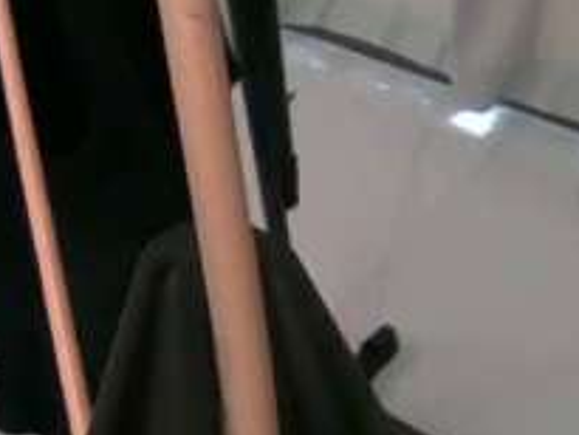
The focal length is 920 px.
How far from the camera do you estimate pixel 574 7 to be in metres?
1.59

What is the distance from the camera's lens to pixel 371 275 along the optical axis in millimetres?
1525

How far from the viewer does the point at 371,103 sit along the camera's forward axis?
1.81m

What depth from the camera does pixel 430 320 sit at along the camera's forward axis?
1450 millimetres

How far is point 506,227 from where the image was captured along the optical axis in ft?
5.13

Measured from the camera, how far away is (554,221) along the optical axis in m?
1.56

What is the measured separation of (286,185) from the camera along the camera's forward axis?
986 mm

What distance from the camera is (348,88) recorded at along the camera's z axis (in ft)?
6.08

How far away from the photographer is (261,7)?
817 millimetres

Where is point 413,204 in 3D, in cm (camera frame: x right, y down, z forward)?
(20.2, -1.9, 162.0)
